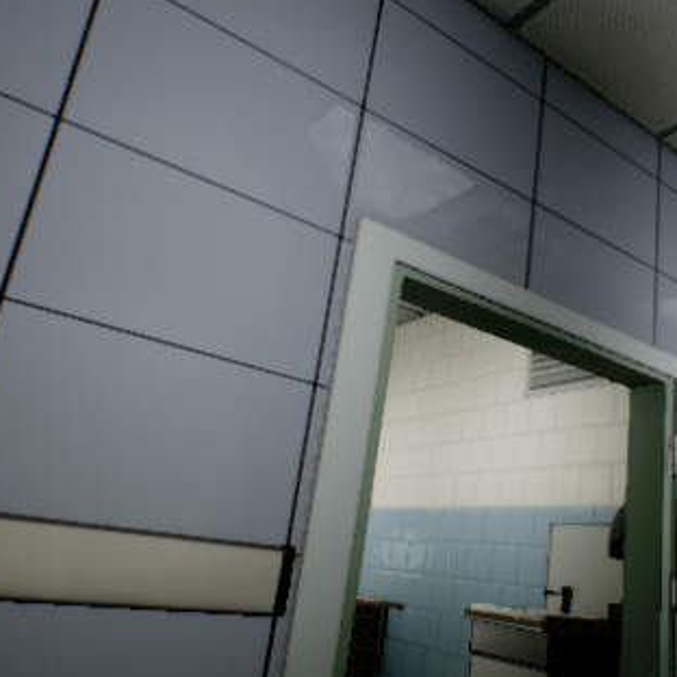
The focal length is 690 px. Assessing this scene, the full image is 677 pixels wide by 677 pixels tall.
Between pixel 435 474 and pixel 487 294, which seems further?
pixel 435 474

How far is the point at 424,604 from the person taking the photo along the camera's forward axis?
5060 millimetres

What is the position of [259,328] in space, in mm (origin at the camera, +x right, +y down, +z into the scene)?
(-209, -25, 2065)

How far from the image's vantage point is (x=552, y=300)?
2.69m

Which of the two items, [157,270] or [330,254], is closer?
[157,270]

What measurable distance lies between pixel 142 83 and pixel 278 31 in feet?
1.67

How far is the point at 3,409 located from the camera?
1.73 meters

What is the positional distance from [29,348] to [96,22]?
90 cm

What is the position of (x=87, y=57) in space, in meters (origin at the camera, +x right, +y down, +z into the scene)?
(-0.63, -0.73, 1.99)

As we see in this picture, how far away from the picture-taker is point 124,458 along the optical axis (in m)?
1.83

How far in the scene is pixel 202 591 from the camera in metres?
1.80

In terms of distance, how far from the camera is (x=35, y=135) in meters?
1.89

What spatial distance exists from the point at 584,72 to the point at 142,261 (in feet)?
6.95

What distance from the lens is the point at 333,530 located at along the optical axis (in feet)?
6.61

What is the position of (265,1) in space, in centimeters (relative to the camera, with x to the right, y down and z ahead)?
(-21, -106, 230)

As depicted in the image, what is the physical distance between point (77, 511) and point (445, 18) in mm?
2151

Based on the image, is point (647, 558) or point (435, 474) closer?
point (647, 558)

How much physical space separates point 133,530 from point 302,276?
2.81 feet

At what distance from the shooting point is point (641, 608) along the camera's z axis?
9.00 ft

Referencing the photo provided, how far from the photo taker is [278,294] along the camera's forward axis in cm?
212

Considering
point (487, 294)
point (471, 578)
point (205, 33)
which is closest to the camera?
point (205, 33)

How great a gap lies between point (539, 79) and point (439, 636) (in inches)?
148

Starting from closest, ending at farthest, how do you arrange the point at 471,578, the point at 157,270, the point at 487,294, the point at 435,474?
the point at 157,270, the point at 487,294, the point at 471,578, the point at 435,474
